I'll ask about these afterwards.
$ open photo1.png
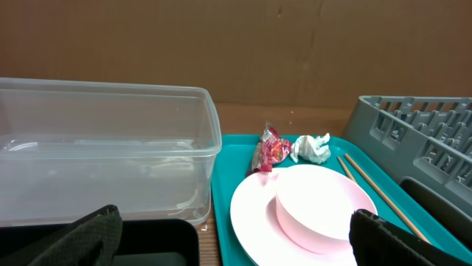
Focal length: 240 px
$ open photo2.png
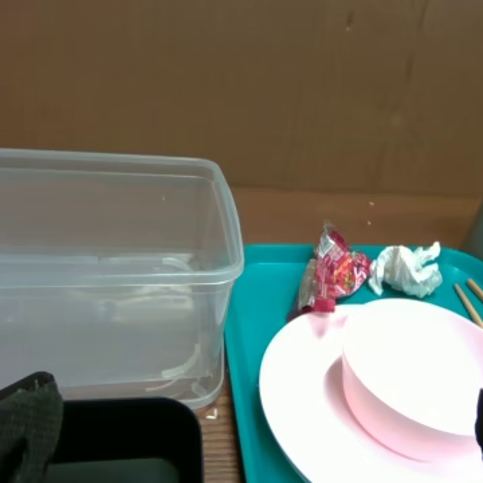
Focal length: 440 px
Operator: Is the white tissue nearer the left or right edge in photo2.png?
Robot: Right
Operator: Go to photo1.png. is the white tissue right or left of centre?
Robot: Right
